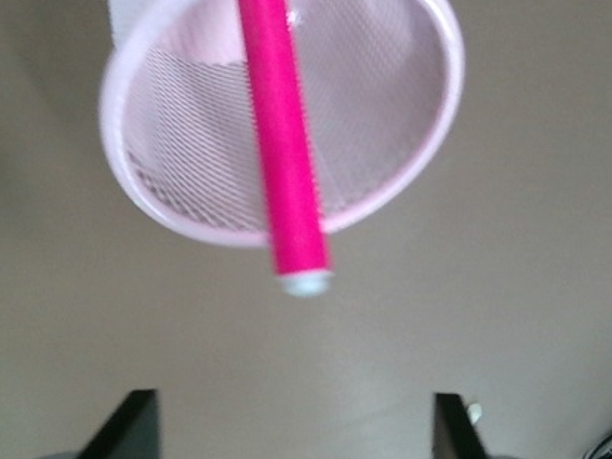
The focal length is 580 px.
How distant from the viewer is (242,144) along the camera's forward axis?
195 millimetres

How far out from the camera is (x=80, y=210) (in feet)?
0.874

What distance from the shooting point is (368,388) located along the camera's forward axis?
20.45 inches

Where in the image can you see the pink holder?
[233, 27]

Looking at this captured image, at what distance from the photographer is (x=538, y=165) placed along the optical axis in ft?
1.153

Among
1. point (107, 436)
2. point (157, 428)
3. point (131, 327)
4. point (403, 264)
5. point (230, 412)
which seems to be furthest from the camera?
point (230, 412)

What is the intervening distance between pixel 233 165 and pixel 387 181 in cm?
5.1

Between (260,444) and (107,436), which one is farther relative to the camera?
(260,444)

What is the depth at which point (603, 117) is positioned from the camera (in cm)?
33.8

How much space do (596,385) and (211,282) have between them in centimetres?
66.1

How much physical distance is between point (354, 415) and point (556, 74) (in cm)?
37.9

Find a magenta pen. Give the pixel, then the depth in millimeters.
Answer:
(280,145), 146 millimeters

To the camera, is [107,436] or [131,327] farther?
[131,327]

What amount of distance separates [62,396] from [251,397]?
142mm

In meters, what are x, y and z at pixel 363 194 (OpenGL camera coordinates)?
(0.018, 0.011, -0.173)

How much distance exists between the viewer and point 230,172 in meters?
0.182

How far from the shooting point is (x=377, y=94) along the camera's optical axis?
180mm

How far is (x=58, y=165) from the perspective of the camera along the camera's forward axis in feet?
0.802

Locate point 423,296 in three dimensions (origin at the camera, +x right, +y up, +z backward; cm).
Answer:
(8.8, -5.0, -42.9)
